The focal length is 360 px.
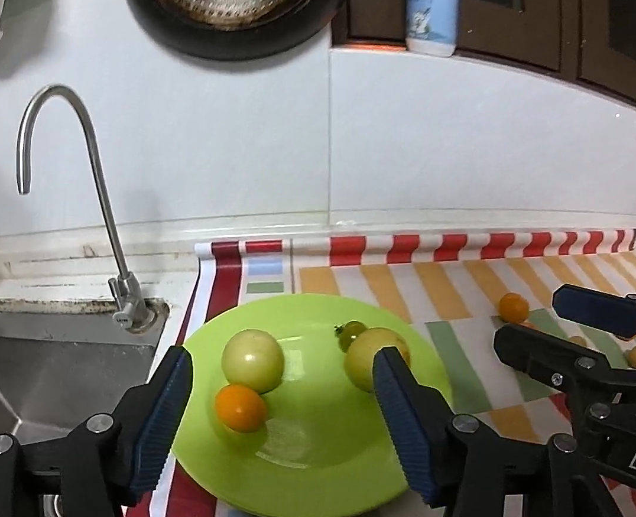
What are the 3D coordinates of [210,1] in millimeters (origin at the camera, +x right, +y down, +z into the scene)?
(-88, -226, 250)

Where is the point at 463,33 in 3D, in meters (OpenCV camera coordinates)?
(0.195, -0.288, 0.379)

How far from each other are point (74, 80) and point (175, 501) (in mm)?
410

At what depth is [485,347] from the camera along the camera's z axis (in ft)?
1.030

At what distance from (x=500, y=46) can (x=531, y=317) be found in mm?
353

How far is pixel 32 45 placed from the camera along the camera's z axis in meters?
0.259

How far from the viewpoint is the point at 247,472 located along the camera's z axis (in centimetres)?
19.7

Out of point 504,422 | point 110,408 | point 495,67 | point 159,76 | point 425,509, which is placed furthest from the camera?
point 495,67

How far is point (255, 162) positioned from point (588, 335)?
421 mm

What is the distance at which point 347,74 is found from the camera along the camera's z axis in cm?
33.8

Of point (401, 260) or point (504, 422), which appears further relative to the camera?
point (401, 260)

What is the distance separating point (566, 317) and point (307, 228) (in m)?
0.304

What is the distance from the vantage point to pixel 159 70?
1.016ft

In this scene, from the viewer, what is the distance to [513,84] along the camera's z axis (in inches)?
13.94

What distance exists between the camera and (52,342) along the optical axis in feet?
1.046

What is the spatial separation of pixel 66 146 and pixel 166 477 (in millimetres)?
365

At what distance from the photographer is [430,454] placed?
7.0 cm

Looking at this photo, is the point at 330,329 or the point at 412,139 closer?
the point at 330,329

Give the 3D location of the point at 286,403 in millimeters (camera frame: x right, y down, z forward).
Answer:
(-22, 109, 257)

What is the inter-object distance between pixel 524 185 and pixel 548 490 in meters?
0.462

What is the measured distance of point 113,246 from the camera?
1.005 feet

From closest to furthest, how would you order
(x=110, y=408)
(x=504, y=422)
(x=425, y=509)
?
(x=425, y=509)
(x=504, y=422)
(x=110, y=408)

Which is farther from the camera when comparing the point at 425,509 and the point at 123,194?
the point at 123,194
